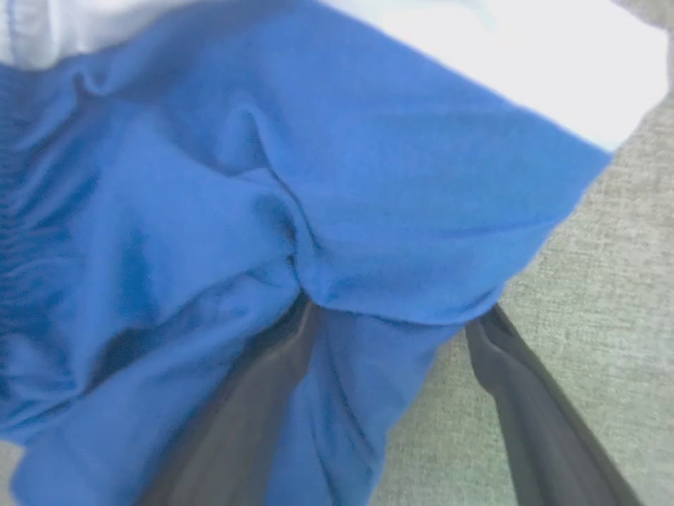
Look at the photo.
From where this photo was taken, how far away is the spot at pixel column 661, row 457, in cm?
8.1 cm

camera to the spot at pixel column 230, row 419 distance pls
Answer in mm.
65 mm

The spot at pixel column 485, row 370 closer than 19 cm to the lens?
yes

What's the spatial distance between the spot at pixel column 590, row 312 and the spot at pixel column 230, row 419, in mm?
88 mm

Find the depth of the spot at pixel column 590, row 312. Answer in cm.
8.3 cm

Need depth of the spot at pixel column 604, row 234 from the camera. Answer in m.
0.082 m

